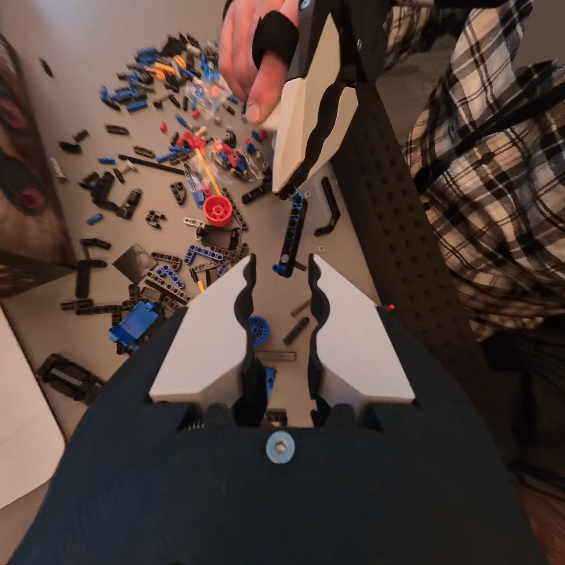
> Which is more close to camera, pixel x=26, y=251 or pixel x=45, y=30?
Pretty sure it's pixel x=26, y=251.
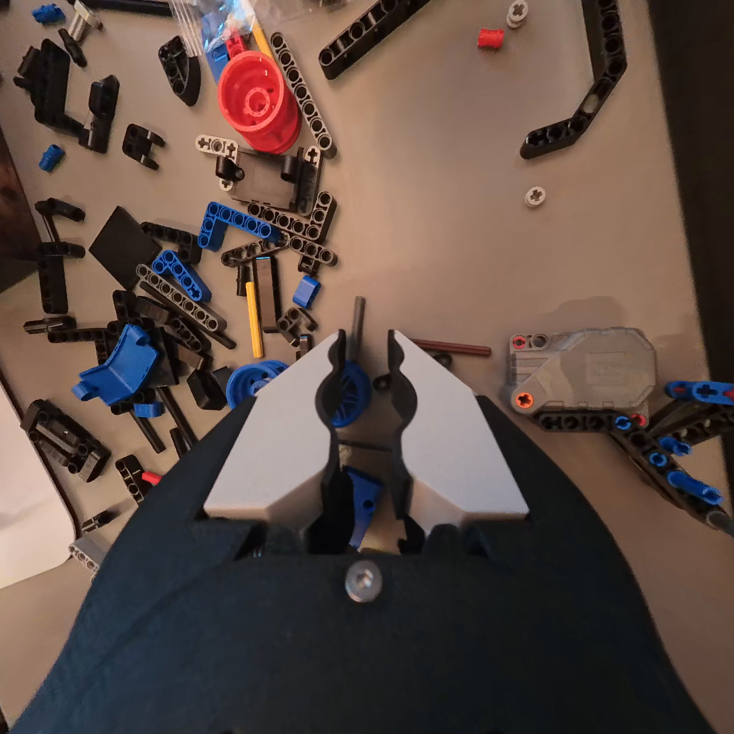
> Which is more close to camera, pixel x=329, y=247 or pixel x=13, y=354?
Pretty sure it's pixel x=329, y=247.
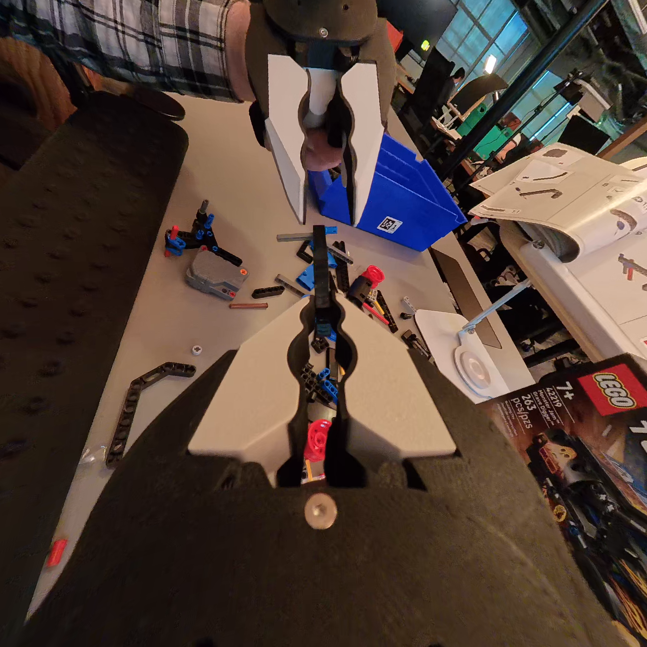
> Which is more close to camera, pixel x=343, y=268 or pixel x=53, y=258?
Pretty sure it's pixel x=53, y=258.
